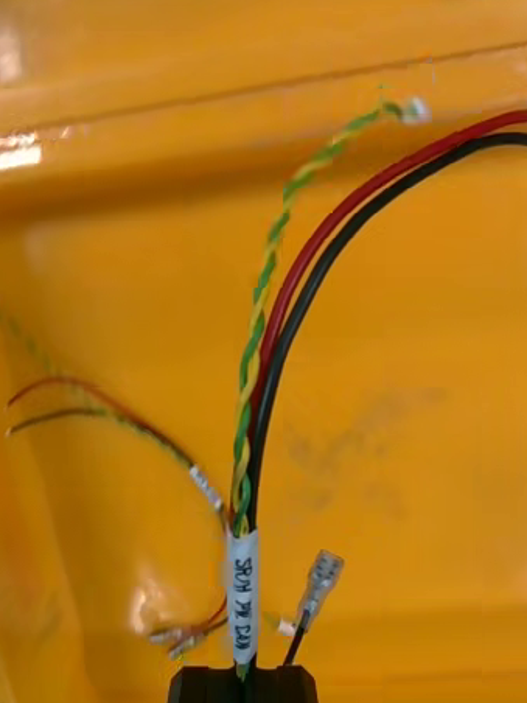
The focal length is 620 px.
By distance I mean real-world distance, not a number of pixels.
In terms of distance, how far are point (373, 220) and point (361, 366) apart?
0.064 meters

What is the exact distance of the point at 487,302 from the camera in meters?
0.270

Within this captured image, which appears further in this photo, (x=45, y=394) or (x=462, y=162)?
(x=45, y=394)

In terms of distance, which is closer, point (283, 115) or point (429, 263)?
point (283, 115)

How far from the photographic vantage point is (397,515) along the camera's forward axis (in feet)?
0.968

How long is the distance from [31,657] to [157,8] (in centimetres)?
28.8

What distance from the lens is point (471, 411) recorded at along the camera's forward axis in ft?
0.924

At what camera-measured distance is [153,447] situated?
292 mm

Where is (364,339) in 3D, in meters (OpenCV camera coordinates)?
(0.045, -0.005, 0.276)

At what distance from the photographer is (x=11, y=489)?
0.913 ft

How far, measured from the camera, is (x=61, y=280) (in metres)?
0.275

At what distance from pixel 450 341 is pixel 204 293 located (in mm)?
111

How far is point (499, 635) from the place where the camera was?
0.308 metres

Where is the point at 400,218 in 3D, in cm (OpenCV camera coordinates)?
(5.7, -5.6, 26.4)

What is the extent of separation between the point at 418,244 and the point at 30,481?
21.2 centimetres

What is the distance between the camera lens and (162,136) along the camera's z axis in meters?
0.198

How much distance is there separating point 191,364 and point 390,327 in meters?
0.091

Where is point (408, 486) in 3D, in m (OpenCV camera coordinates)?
(0.069, 0.064, 0.291)

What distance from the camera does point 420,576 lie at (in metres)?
0.302

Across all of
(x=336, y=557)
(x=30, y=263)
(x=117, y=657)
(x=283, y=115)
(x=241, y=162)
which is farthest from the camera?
(x=117, y=657)

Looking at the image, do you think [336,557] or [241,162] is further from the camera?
[336,557]

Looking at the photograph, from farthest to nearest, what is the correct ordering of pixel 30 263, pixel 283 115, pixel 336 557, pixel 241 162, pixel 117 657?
pixel 117 657 > pixel 336 557 > pixel 30 263 > pixel 241 162 > pixel 283 115

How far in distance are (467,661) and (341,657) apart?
0.215 feet
